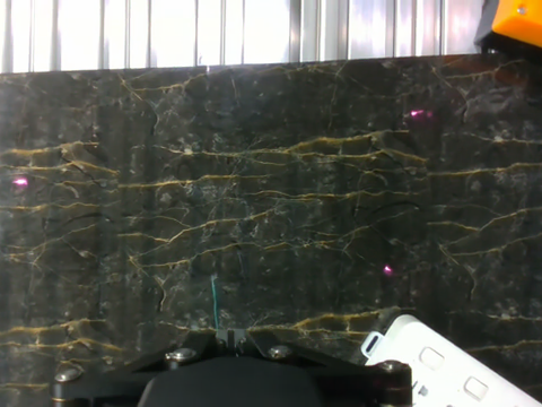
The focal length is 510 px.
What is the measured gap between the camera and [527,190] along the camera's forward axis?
424 mm

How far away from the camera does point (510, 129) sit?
1.388 feet

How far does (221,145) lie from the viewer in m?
0.410

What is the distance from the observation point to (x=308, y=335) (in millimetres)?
414

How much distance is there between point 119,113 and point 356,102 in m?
0.192

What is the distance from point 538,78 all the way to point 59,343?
0.439 metres

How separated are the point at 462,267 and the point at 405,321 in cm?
6.7

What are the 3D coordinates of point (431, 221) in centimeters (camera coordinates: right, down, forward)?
(12.9, 1.4, 42.0)

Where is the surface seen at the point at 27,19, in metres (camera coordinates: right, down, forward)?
(-0.197, -0.149, 0.403)

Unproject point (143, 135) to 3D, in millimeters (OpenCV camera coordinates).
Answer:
(-103, -55, 407)

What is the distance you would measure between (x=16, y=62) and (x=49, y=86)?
3.3 cm

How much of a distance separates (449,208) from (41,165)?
33.1 centimetres

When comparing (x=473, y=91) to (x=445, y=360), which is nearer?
(x=445, y=360)

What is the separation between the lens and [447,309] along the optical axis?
0.421 m

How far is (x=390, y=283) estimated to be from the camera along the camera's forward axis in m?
0.418

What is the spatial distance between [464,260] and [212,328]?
0.209 metres

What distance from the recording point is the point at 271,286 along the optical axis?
0.413m

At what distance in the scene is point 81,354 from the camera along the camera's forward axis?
404 mm

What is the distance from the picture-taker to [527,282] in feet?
1.392
